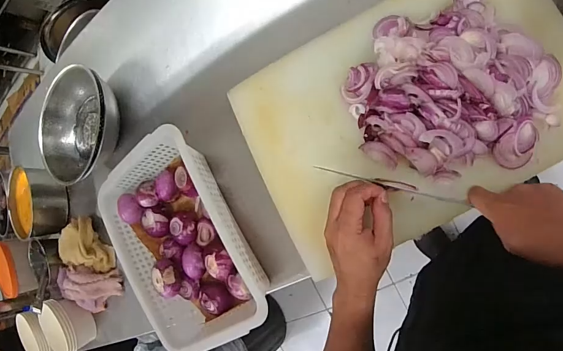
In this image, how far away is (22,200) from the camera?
2.657 ft

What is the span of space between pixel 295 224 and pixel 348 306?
0.458 feet

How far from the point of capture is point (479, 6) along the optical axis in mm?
387

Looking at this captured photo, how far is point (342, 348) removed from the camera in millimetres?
409

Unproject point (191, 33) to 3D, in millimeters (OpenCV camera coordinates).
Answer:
(-175, -251, 644)

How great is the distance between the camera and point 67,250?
0.756 metres

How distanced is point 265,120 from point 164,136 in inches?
6.33

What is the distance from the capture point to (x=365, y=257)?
407mm

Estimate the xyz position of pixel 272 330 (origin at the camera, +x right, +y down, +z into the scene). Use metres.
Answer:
(-0.061, 0.633, 1.467)

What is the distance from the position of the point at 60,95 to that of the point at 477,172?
816mm

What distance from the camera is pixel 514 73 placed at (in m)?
0.359

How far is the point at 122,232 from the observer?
0.640 metres

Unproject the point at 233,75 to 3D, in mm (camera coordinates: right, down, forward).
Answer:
(-85, -165, 617)

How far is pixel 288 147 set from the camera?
51.3 centimetres

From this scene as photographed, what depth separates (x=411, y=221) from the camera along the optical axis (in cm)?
45.3
